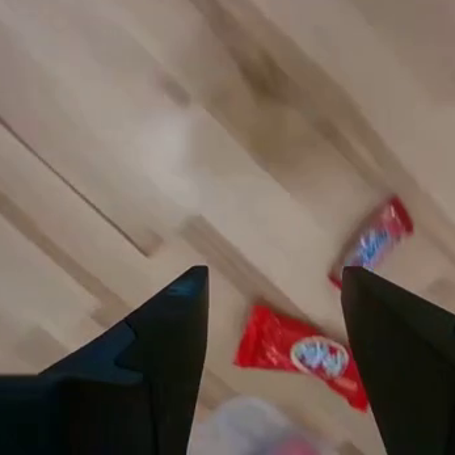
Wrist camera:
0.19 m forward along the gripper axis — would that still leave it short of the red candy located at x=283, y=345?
No
